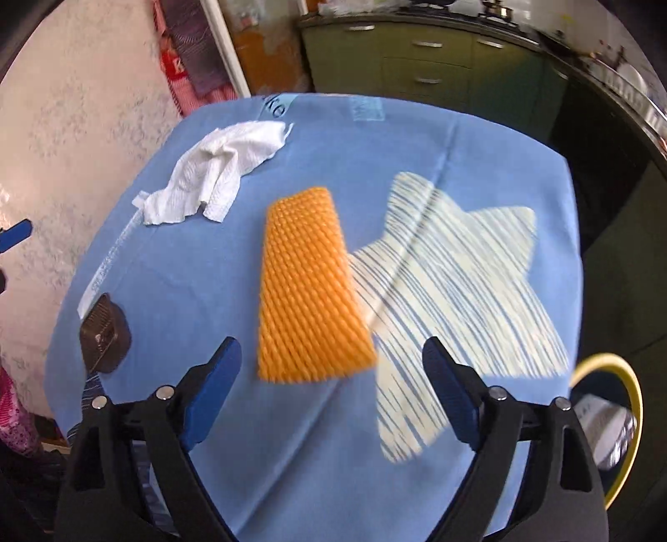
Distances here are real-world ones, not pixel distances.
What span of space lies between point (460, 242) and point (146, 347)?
28.0cm

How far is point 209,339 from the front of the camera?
0.174m

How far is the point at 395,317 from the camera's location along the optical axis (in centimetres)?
16.1

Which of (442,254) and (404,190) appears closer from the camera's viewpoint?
(442,254)

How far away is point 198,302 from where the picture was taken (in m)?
0.191

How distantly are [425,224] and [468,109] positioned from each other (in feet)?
4.493

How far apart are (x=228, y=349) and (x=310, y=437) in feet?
0.269

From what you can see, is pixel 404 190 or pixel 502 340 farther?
pixel 404 190

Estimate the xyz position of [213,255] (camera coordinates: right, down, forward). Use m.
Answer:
(-0.106, -0.016, 0.212)

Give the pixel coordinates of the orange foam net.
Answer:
(311, 288)

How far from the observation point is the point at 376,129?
0.820 feet

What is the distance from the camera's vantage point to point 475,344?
0.143 metres

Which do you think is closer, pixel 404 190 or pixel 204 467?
pixel 204 467

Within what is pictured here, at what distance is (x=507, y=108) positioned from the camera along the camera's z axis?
0.907 meters

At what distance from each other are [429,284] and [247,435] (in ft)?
0.524

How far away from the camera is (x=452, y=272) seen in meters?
0.169

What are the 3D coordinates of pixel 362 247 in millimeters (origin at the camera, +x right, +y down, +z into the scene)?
(23, -19, 191)

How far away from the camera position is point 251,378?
156 mm
